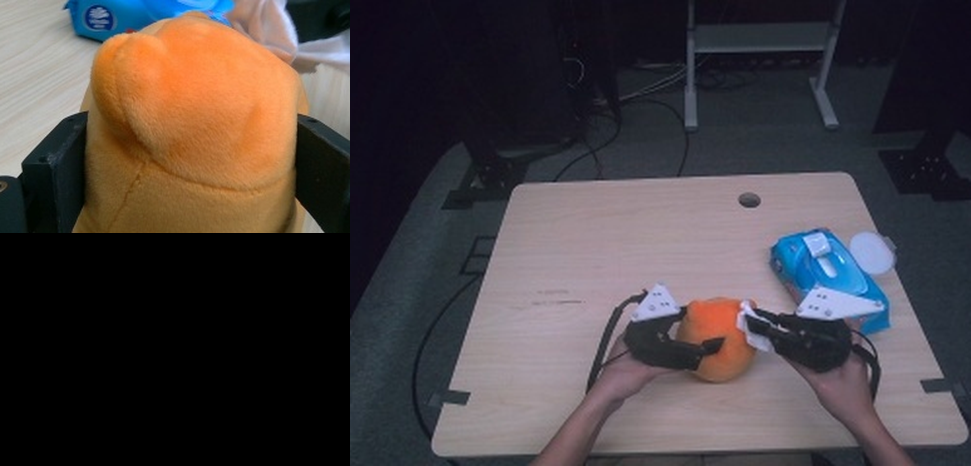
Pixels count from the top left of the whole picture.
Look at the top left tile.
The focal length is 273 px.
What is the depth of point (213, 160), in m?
0.067
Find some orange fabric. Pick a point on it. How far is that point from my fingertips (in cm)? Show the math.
Where the fingertips would meet: pixel (186, 128), depth ≈ 11.4 cm
Orange fabric: pixel (192, 136), depth ≈ 6.5 cm
Forward = object depth − fingertip depth = 6.5 − 11.4 = -4.9 cm
Right of the fingertips ≈ -0.3 cm
Down from the fingertips ≈ -0.1 cm
Total distance = √(forward² + right² + down²) = √((-4.9)² + (-0.3)² + (-0.1)²) = 4.9 cm
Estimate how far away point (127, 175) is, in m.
0.070
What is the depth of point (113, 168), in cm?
7.3
